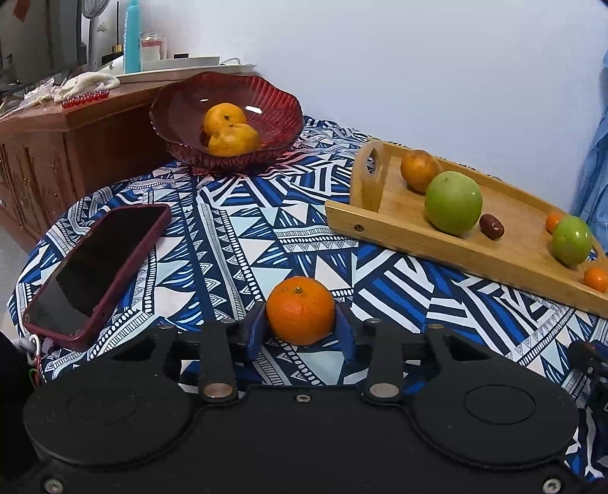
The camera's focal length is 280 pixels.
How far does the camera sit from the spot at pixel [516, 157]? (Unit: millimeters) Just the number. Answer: 546
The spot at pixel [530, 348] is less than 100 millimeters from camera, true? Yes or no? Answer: no
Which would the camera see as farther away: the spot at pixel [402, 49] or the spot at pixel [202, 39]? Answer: spot at pixel [202, 39]
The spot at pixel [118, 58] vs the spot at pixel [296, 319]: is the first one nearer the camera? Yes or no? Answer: no
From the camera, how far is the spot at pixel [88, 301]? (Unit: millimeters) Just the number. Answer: 143
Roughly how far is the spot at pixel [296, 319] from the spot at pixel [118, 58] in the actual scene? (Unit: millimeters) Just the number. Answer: 720
